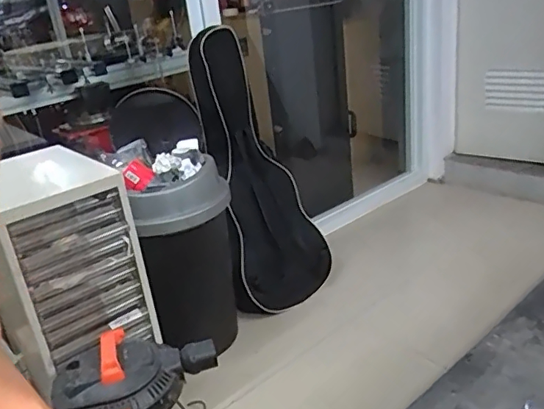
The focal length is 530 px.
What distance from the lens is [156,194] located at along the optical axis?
4.632 ft

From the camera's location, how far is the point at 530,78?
219.3cm

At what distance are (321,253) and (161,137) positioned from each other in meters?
0.75

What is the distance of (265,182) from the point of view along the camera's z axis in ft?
6.27

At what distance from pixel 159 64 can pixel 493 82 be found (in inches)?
59.68

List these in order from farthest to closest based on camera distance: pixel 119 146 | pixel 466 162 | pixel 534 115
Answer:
pixel 466 162, pixel 534 115, pixel 119 146

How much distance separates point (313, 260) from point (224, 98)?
26.32 inches

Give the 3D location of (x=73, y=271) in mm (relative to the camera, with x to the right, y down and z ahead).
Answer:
(-454, 153, 1211)

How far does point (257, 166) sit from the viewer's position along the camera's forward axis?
190.5 centimetres

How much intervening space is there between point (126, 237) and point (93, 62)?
2.624 ft

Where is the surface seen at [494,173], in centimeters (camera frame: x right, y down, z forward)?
(105.6, -14.5, 250.8)

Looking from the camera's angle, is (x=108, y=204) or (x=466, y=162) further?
(x=466, y=162)

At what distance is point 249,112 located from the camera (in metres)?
1.89

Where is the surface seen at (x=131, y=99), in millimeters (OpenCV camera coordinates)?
(-454, -338, 1703)

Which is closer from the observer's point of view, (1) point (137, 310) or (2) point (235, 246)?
(1) point (137, 310)

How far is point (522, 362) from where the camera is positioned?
16.65 inches

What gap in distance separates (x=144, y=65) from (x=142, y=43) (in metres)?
0.12

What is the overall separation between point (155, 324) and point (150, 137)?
24.18 inches

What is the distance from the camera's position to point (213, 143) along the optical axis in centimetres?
179.9

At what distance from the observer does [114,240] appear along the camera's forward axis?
1.24 meters

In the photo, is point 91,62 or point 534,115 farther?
point 534,115

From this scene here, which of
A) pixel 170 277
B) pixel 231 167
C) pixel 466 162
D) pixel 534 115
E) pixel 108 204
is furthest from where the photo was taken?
pixel 466 162

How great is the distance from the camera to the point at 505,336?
452 mm
